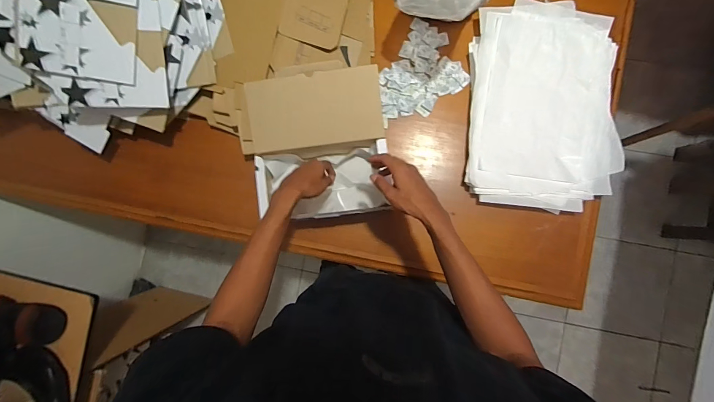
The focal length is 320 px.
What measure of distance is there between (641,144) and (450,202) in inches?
50.37

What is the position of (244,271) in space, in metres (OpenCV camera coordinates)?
(-0.163, 0.102, 0.471)

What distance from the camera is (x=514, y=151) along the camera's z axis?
727mm

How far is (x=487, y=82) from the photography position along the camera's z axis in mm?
719

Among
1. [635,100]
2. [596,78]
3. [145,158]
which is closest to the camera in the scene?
[596,78]

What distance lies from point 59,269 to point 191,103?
3.388ft

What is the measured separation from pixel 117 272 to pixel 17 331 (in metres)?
0.743

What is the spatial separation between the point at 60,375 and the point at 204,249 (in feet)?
2.701

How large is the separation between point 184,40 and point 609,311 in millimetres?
1890

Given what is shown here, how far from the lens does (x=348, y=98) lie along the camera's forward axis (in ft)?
2.157

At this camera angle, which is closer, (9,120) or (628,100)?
(9,120)

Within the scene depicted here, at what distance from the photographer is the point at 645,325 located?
138.7 cm

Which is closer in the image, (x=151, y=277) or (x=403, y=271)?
(x=403, y=271)

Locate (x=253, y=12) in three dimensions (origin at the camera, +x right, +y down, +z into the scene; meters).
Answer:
(-0.224, -0.408, 0.705)

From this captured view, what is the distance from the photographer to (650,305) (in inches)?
54.76

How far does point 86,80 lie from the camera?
0.628 metres

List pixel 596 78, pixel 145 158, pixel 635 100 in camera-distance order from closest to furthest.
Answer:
pixel 596 78 < pixel 145 158 < pixel 635 100

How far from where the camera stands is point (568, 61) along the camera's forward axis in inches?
27.96

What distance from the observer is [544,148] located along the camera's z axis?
0.720 m

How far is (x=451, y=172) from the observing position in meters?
0.745

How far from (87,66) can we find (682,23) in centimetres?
203.1

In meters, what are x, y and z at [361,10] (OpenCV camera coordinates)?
(0.009, -0.441, 0.752)

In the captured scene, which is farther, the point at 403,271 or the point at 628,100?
the point at 628,100
